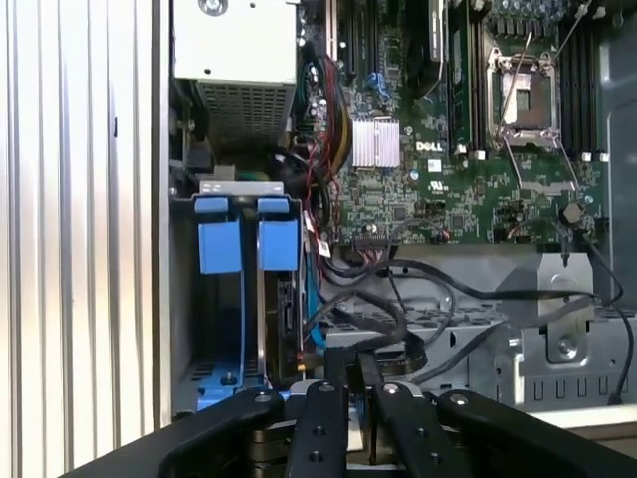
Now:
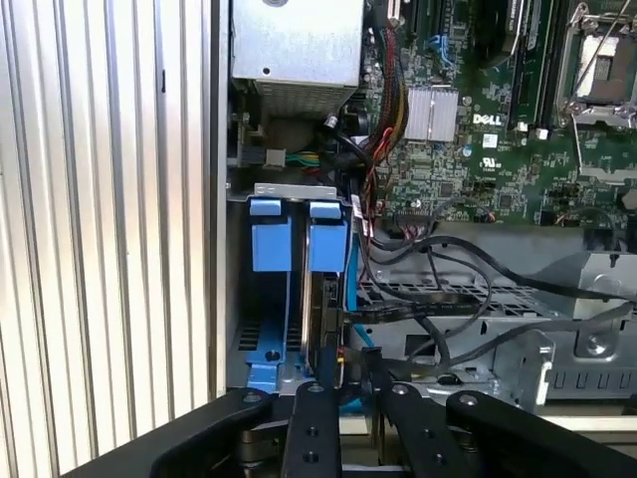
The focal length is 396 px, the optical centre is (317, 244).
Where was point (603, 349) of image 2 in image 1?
[575, 352]
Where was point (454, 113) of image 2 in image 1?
[397, 141]
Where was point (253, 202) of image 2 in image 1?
[198, 200]
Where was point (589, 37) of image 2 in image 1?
[506, 74]
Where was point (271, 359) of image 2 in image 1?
[226, 384]
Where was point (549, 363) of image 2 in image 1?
[521, 355]
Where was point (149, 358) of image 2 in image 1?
[95, 419]
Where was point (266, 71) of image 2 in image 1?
[207, 71]
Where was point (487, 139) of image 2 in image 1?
[431, 165]
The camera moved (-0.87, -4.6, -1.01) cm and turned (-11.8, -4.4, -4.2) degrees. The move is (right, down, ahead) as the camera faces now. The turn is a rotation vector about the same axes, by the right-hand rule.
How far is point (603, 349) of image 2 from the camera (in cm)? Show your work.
In image 1: (575, 352)
Lens distortion: small
Without the rotation = (575, 352) rotated by (11.8, 4.4, 4.2) degrees = (603, 291)
Parallax in y = 291 - 349 = -58 px
Pixels from centre = 291 - 244 = 47 px
Depth = (focal length × move down - pixels from centre × move ahead) / parallax = (396 × (-4.6) - 47 × (-1.01)) / (-58) = (-1821.6 - (-47.47)) / (-58) = -1774.13 / (-58) = 30.6 cm
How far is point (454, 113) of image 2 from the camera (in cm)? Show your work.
In image 1: (397, 141)
Lens distortion: small
Without the rotation = (397, 141) rotated by (11.8, 4.4, 4.2) degrees = (448, 53)
Parallax in y = 53 - 113 = -60 px
Pixels from centre = 53 - 244 = -191 px
Depth = (focal length × move down - pixels from centre × move ahead) / parallax = (396 × (-4.6) - (-191) × (-1.01)) / (-60) = (-1821.6 - 192.91) / (-60) = -2014.51 / (-60) = 33.6 cm
